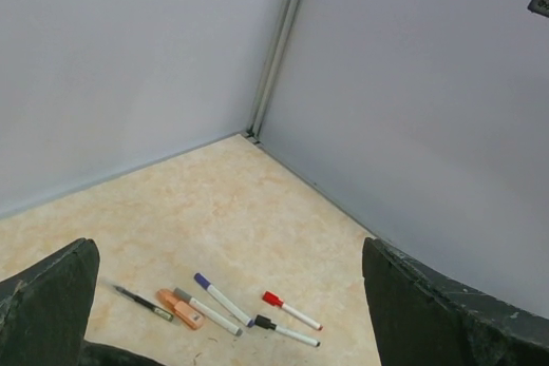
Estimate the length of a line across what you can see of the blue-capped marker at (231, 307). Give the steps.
True size ≈ 12.2 cm
Opposite edges: (195, 275), (252, 325)
Apparent size = √((252 - 195)² + (325 - 275)²) = 76 px
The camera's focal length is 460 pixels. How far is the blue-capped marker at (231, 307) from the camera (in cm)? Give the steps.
Depth = focal length × true size / apparent size = 460 × 12.2 / 76 = 73.8 cm
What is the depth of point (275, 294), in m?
0.743
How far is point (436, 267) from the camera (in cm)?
93.9
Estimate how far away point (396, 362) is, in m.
0.118
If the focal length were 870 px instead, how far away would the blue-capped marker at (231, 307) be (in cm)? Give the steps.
Depth = focal length × true size / apparent size = 870 × 12.2 / 76 = 139.7 cm
